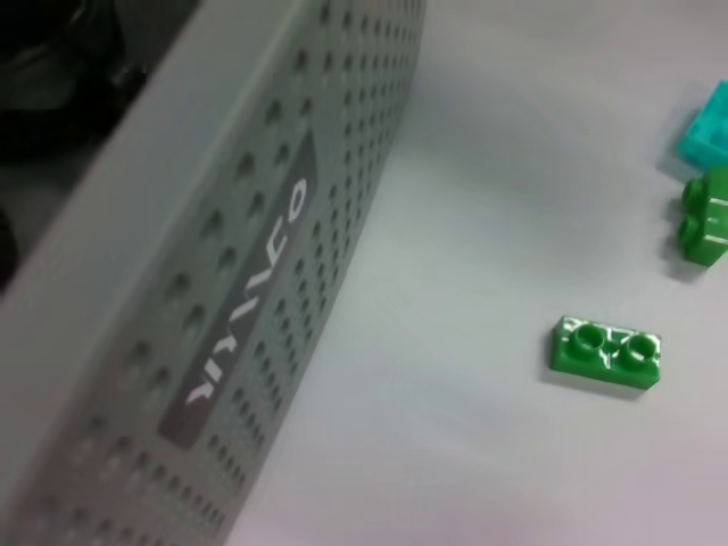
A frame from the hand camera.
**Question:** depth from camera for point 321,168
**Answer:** about 14.0 cm

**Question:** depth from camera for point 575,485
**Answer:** about 21.0 cm

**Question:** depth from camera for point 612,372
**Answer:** about 21.6 cm

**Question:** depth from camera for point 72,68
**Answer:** about 22.6 cm

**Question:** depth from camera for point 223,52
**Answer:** about 7.4 cm

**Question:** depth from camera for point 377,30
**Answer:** about 15.0 cm

